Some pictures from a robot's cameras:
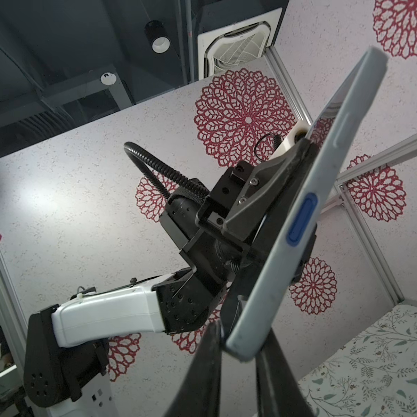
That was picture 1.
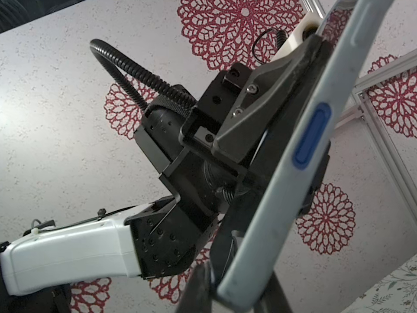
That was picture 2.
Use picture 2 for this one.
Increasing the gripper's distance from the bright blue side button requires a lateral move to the left.
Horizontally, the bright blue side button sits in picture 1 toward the right.
